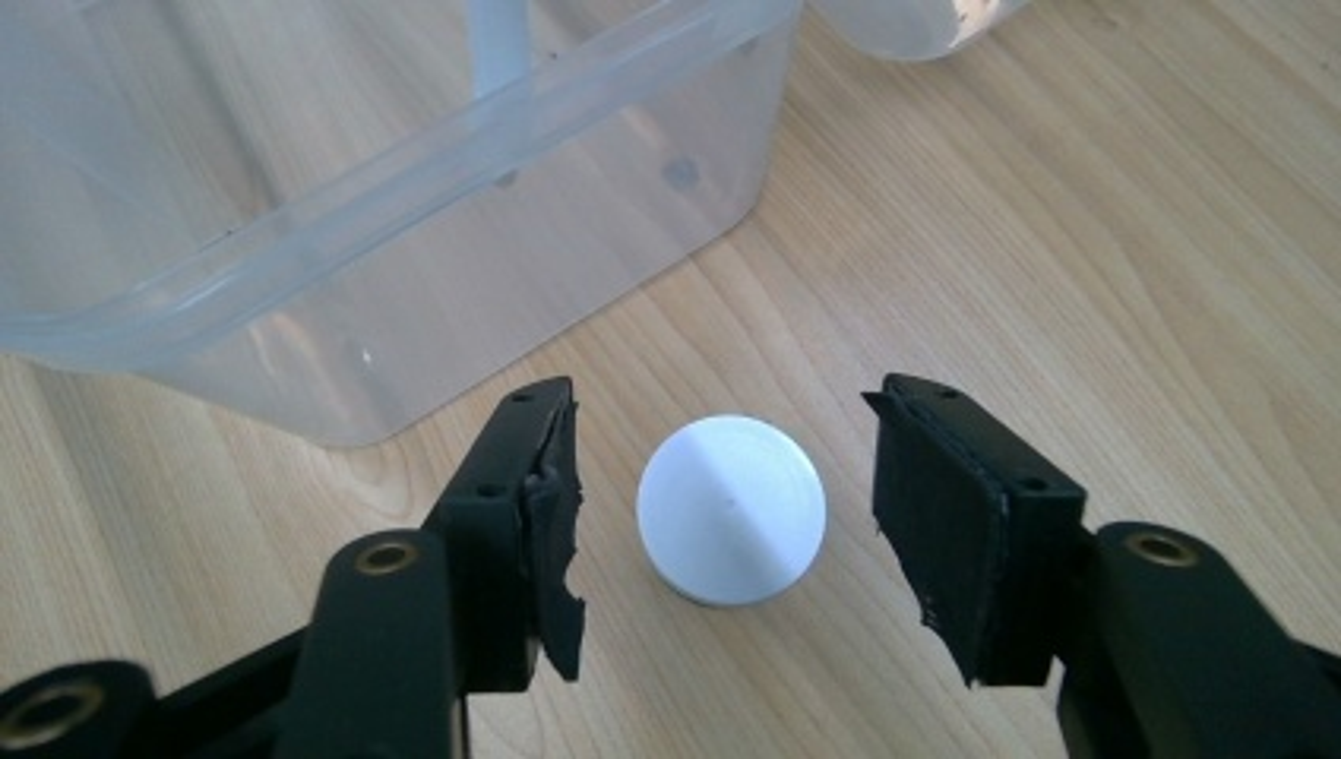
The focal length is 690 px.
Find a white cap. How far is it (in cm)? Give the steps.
Position in the image: (729, 510)
Edge pixels: (637, 510), (827, 510)
Apparent span = 827 - 637 = 190 px
True span ≈ 4.0 cm
Distance = focal length * true span / apparent span = 690 * 4.0 / 190 = 14.5 cm
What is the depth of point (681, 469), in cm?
14.7
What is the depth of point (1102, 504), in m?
0.197
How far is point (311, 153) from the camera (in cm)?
23.7
